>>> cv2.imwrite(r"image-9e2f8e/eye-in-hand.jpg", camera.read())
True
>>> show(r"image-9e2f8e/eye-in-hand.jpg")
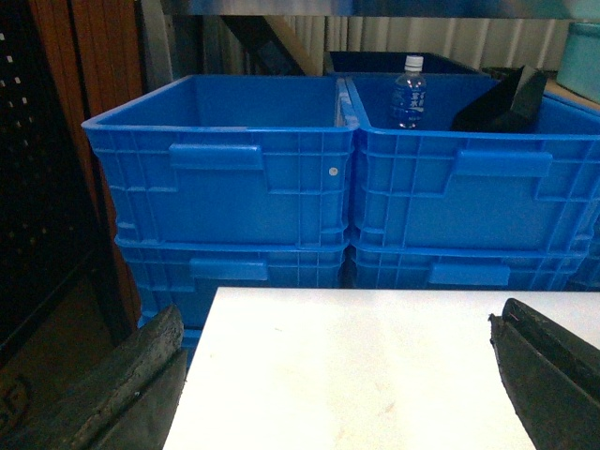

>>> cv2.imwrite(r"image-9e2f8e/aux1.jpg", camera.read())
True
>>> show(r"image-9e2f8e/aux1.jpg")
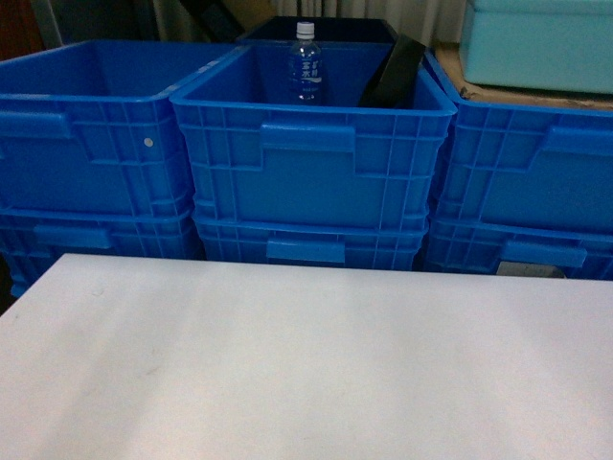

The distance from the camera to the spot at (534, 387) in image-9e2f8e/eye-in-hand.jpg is 0.085 m.
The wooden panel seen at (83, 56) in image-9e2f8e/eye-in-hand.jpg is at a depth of 0.760 m.
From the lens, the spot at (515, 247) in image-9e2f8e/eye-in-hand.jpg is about 0.485 m away.
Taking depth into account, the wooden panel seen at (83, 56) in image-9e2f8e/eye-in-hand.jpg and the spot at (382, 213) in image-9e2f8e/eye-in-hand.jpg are 0.701 m apart.
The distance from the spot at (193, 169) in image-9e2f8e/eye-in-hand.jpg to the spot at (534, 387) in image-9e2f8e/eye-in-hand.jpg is 0.408 m.
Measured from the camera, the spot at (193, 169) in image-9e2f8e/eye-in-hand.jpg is 0.434 m away.
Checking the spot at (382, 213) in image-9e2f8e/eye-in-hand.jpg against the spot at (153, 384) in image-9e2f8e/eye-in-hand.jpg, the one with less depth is the spot at (153, 384) in image-9e2f8e/eye-in-hand.jpg.
